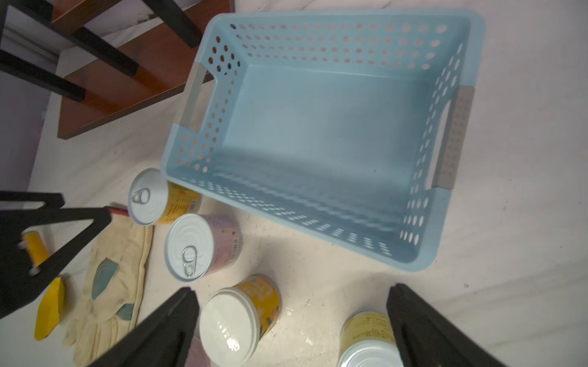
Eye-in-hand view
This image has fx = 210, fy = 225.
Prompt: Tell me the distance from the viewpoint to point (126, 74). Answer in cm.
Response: The camera is separated from point (126, 74) by 41.9 centimetres.

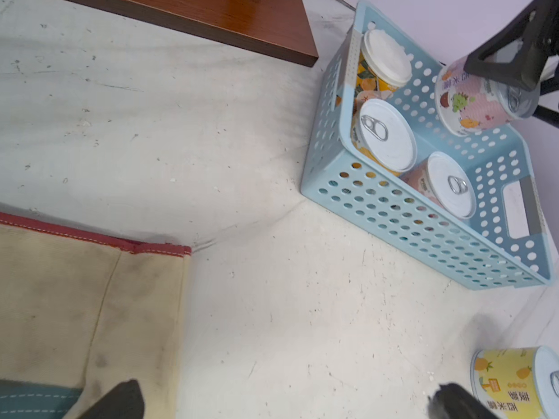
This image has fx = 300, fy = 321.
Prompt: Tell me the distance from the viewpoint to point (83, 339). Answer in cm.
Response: The camera is separated from point (83, 339) by 17.0 centimetres.

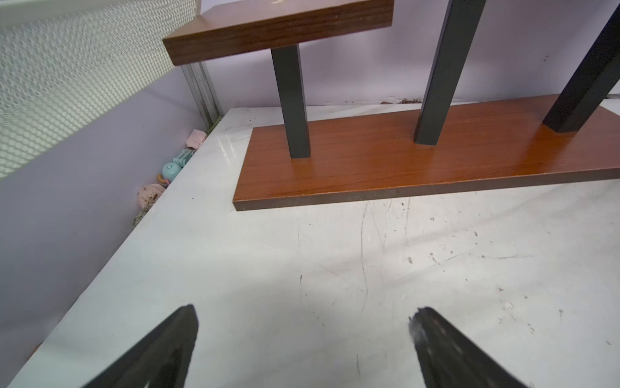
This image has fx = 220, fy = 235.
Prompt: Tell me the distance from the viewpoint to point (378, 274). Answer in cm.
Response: The camera is separated from point (378, 274) by 19.3 centimetres.

